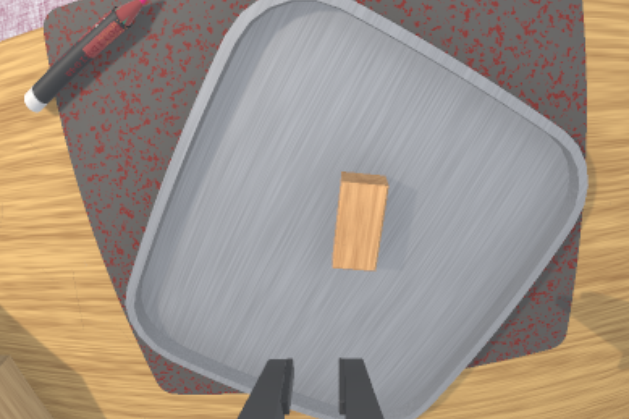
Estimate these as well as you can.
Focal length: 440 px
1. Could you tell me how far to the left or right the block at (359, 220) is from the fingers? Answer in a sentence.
The lateral shift required before the jaws line up with the block at (359, 220) is 1.8 cm to the right.
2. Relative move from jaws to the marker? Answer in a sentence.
To touch the marker, the robot must shift its gripper 14.9 cm to the left, 8.6 cm up and 14.4 cm forward.
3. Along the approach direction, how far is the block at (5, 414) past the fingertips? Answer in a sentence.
Along where the gripper points, the separation between its tips and the block at (5, 414) is 10.9 cm.
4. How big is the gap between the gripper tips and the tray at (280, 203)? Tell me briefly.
The tray lies roughly 16.3 cm from the fingertips.
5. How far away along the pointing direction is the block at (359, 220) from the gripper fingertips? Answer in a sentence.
Along the gripper's pointing direction, the block at (359, 220) lies ahead of the fingertips by 13.9 cm.
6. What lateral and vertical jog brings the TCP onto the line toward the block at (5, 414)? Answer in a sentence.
In the wrist camera view, aligning the jaws with the block at (5, 414) takes a move of 31.9 cm to the left and 22.1 cm down.
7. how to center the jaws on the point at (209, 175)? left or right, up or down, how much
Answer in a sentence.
In its own frame, the gripper should go toward the point at (209, 175) by 7.5 cm to the left and 0.4 cm up.
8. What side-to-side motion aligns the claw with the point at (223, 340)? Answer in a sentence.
Compared with the fingertips, the point at (223, 340) sits off to the side by 8.3 cm to the left.
